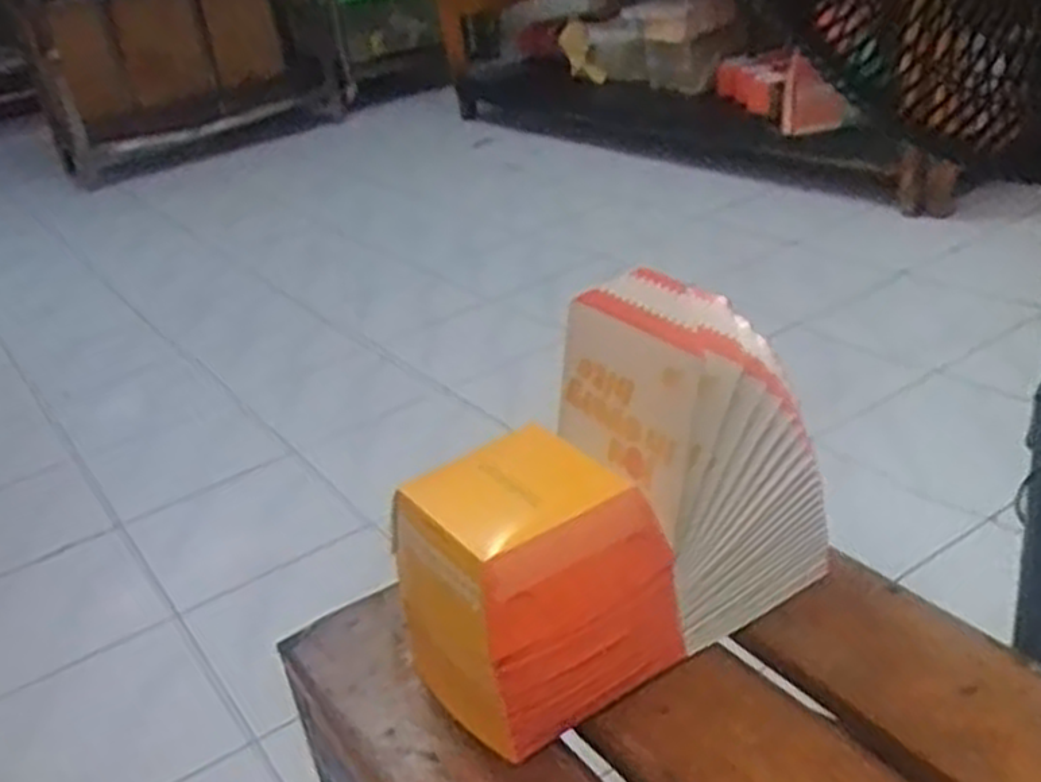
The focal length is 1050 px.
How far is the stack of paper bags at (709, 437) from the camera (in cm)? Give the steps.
Edges: (602, 285), (787, 600)
Real size ≈ 19.9 cm
Size in the image = √((787 − 602)² + (600 − 285)²) = 365 px
Depth = focal length × real size ÷ size in the image = 1050 × 19.9 ÷ 365 = 57.2 cm
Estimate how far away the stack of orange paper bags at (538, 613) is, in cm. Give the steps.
Edges: (462, 455), (592, 714)
Real size ≈ 14.9 cm
Size in the image = √((592 − 462)² + (714 − 455)²) = 290 px
Depth = focal length × real size ÷ size in the image = 1050 × 14.9 ÷ 290 = 53.9 cm
